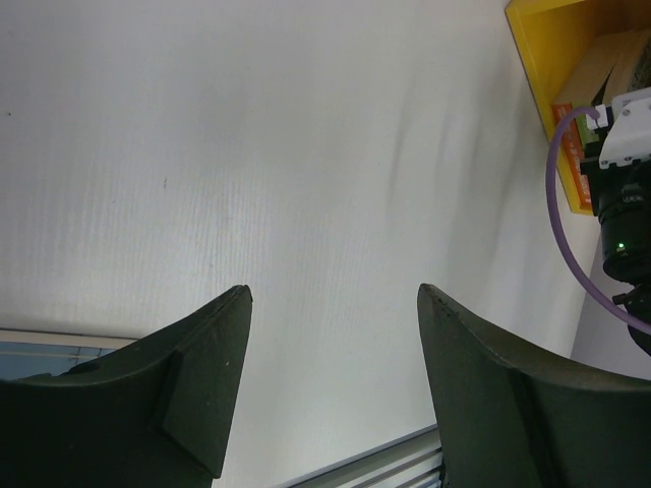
Between the spot at pixel (476, 170) and the spot at pixel (536, 465), the one that comes first in depth is the spot at pixel (536, 465).
The spot at pixel (454, 201) and the spot at pixel (68, 136) sit about 36.0 centimeters from each other.
The spot at pixel (68, 136) appears at a camera distance of 22.5 centimeters.
Measured point to point, the spot at pixel (536, 465) and the spot at pixel (46, 362) are 25.8 centimeters apart.
The distance between the lens and the spot at pixel (46, 362) is 22.7 centimeters.
The distance from the camera to the spot at pixel (454, 201) is 44.2 centimeters.
